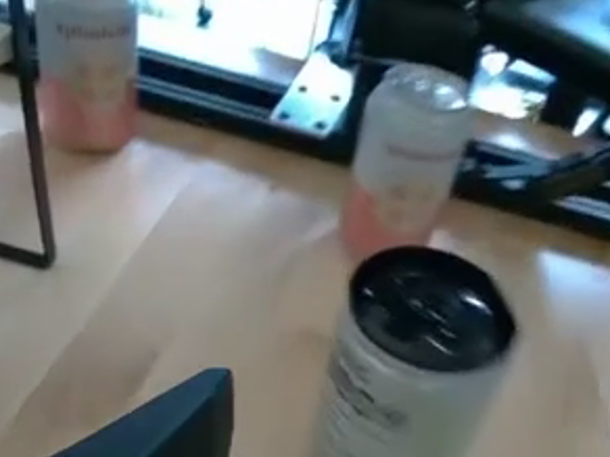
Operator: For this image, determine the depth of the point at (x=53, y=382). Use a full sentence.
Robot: The camera is separated from the point at (x=53, y=382) by 348 mm.
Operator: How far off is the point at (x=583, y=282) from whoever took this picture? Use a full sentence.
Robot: The point at (x=583, y=282) lies at roughly 482 mm from the camera.
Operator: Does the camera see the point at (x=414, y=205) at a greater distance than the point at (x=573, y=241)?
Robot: no
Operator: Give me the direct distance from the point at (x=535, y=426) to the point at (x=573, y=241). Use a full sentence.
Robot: The actual distance between the point at (x=535, y=426) and the point at (x=573, y=241) is close to 203 mm.
